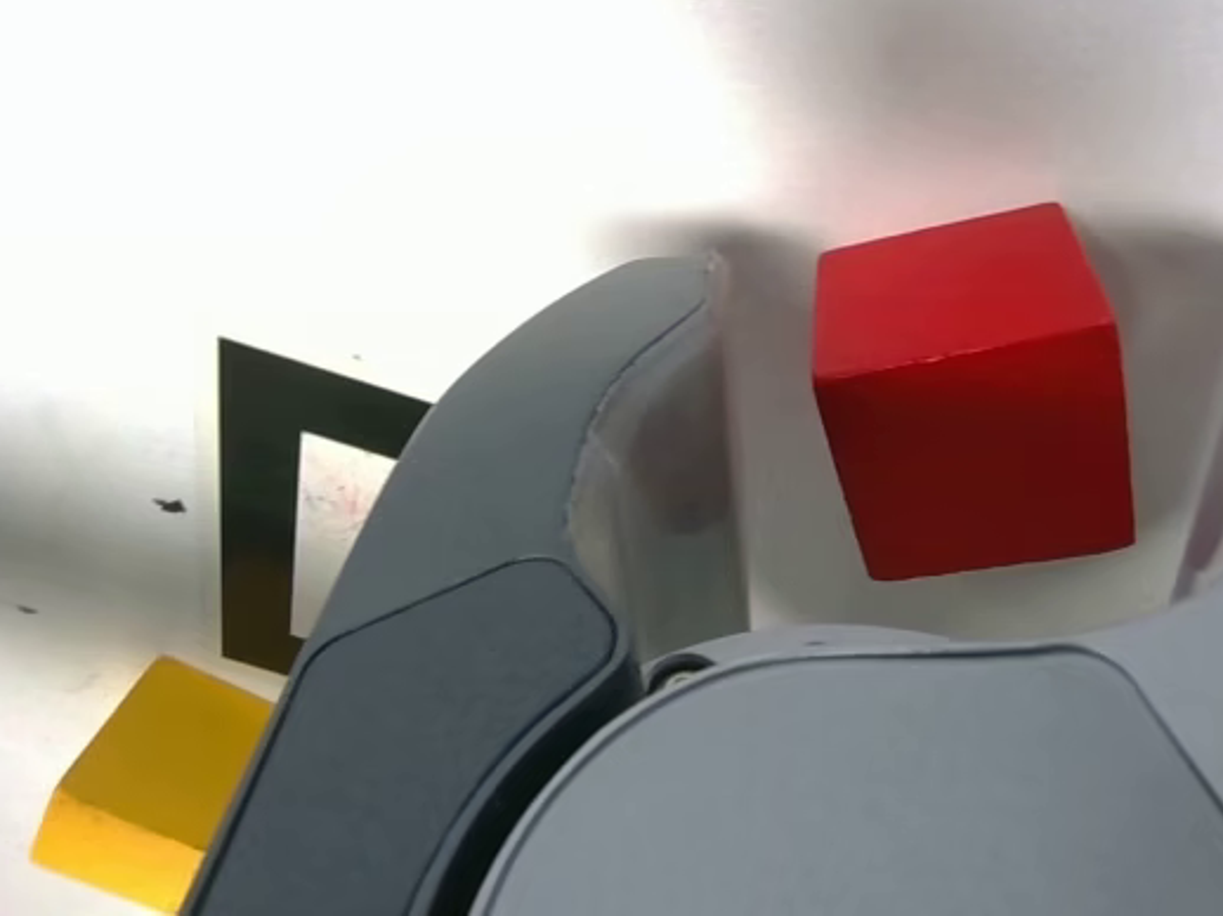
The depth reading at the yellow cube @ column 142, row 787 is 22.1 cm.
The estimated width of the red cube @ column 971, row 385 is 4.0 cm.
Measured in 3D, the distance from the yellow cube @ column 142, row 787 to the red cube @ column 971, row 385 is 22.3 cm.
